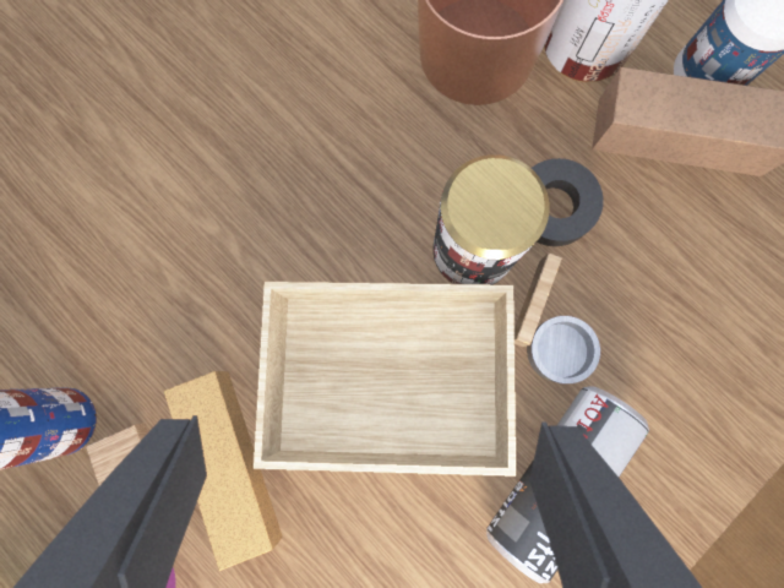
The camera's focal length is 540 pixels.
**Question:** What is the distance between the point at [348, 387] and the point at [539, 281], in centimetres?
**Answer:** 17.0

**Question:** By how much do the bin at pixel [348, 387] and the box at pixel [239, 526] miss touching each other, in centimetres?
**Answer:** 1.4

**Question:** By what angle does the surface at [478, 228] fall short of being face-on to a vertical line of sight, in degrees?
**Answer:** 0

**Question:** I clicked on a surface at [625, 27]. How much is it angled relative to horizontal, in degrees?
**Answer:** 90

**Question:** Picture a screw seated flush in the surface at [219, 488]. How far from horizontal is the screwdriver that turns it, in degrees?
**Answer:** 90

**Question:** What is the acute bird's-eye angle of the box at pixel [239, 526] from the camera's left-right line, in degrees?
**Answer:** 69

